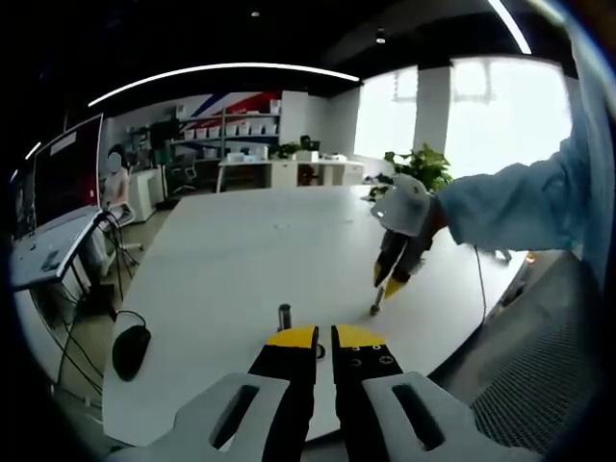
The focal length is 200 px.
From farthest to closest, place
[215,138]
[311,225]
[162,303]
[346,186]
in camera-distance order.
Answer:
[215,138], [346,186], [311,225], [162,303]

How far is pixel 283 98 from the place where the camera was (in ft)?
14.832

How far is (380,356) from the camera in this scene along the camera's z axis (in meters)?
0.071

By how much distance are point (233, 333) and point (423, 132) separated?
10.295ft

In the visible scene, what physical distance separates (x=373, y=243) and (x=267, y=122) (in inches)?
206.91

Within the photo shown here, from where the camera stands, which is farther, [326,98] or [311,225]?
[326,98]

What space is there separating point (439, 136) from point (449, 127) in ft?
0.697

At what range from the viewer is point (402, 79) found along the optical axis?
2.575 meters

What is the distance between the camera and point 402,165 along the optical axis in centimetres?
97.7

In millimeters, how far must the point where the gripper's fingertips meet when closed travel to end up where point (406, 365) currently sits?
236

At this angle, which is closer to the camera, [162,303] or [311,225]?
[162,303]

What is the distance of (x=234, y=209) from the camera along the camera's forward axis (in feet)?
2.716

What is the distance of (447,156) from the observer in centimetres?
220.0

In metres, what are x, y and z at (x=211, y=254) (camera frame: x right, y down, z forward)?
(-0.298, 0.053, 0.491)

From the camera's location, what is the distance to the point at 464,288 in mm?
423

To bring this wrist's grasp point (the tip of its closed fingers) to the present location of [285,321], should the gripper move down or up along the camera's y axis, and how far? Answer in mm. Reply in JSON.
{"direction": "down", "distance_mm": 75}

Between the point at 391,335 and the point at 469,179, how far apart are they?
0.921 feet

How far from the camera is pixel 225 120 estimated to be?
4296 millimetres

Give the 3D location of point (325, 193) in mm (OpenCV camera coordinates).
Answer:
(22, -234, 1149)

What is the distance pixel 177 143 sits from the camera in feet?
13.005

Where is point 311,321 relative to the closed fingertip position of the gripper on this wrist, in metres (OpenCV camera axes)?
(-0.016, 0.100, 0.207)

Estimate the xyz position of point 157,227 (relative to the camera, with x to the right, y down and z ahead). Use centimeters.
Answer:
(-242.2, -10.9, 227.9)

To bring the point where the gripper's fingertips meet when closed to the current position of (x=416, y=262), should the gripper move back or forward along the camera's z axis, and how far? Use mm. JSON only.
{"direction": "forward", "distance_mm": 156}

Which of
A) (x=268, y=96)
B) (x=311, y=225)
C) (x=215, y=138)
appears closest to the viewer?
(x=311, y=225)

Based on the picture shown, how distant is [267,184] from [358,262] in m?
3.143

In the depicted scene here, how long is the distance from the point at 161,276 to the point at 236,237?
0.271 metres

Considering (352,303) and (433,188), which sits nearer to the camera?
(352,303)
